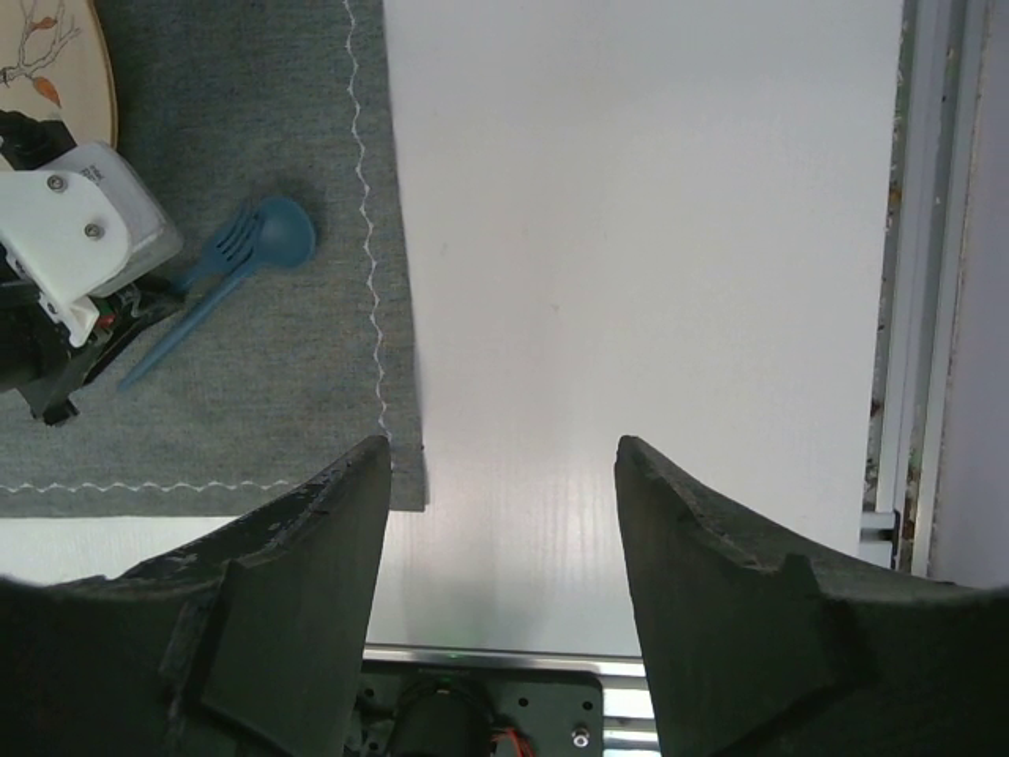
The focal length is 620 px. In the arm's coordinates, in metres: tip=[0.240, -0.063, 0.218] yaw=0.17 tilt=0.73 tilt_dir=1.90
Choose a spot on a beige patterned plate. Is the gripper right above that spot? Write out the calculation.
Beige patterned plate: at (54, 59)
Spot straight below the gripper: (553, 343)
Gap right in the picture ≈ -0.286 m
Gap up in the picture ≈ 0.161 m
Picture right, in the arm's axes = (cos(yaw), sin(yaw)) = (cos(0.17), sin(0.17)) = (0.986, 0.169)
Picture up, in the arm's axes = (-sin(yaw), cos(yaw)) = (-0.169, 0.986)
Move = gap right × picture right + gap up × picture up = -0.286 × (0.986, 0.169) + 0.161 × (-0.169, 0.986) = (-0.309, 0.110) m
New position = tip + move = (0.240, -0.063) + (-0.309, 0.110) = (-0.069, 0.047) m
Length of the move = √((-0.309)² + 0.110²) = 0.328 m
Lined up (within 0.02 m)? 0.328 ≥ 0.02, so no
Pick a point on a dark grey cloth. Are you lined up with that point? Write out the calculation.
Dark grey cloth: at (240, 103)
Spot straight below the gripper: (553, 343)
Gap right in the picture ≈ -0.181 m
Gap up in the picture ≈ 0.137 m
Picture right, in the arm's axes = (cos(yaw), sin(yaw)) = (cos(0.17), sin(0.17)) = (0.986, 0.169)
Picture up, in the arm's axes = (-sin(yaw), cos(yaw)) = (-0.169, 0.986)
Move = gap right × picture right + gap up × picture up = -0.181 × (0.986, 0.169) + 0.137 × (-0.169, 0.986) = (-0.202, 0.104) m
New position = tip + move = (0.240, -0.063) + (-0.202, 0.104) = (0.038, 0.041) m
Length of the move = √((-0.202)² + 0.104²) = 0.227 m
Lined up (within 0.02 m)? 0.227 ≥ 0.02, so no
